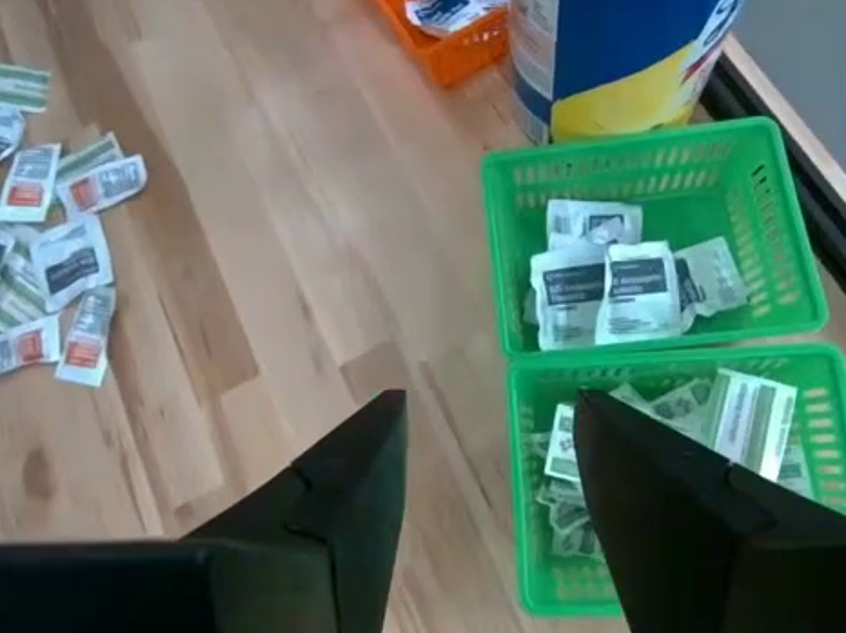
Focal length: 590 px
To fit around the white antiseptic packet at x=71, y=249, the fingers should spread 51mm.
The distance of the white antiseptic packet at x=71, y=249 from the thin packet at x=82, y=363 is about 80mm.
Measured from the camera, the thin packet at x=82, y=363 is 370mm away.
